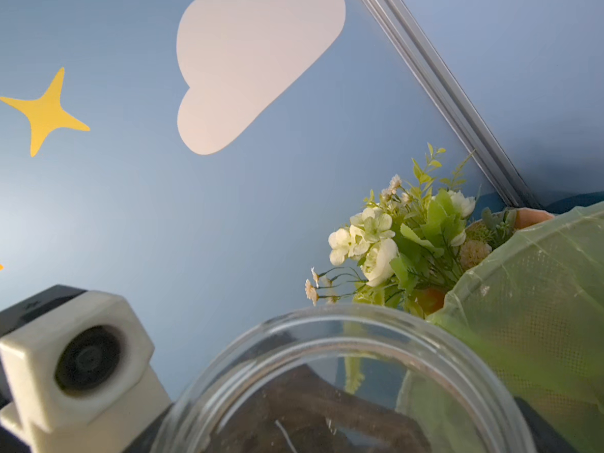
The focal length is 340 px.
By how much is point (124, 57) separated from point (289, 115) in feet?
0.733

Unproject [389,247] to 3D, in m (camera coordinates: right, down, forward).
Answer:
(0.100, 0.021, 0.375)

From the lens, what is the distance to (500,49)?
1.333 ft

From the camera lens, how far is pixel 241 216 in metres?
0.529

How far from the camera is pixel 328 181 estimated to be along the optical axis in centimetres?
53.9

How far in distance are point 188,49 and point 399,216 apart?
0.354 m

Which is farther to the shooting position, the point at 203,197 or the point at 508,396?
the point at 203,197

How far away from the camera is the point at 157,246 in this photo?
0.519 meters

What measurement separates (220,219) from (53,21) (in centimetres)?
30.1

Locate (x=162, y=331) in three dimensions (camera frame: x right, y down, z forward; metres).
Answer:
(-0.207, 0.147, 0.540)

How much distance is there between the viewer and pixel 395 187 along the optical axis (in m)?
0.417

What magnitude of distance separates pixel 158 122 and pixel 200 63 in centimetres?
9.5

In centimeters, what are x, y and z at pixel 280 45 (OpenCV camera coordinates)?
(-2.8, -24.3, 50.0)

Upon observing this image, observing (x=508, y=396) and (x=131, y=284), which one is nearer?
(x=508, y=396)

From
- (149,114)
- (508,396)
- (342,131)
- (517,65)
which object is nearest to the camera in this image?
(508,396)

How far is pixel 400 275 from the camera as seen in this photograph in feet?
1.200

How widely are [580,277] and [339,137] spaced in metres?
0.371

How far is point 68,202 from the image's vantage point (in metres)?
0.494

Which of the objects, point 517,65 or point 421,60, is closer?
point 517,65

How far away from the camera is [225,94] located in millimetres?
500

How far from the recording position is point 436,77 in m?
0.518

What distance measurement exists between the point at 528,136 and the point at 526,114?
0.040 metres

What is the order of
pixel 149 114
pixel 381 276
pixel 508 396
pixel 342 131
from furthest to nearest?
1. pixel 342 131
2. pixel 149 114
3. pixel 381 276
4. pixel 508 396
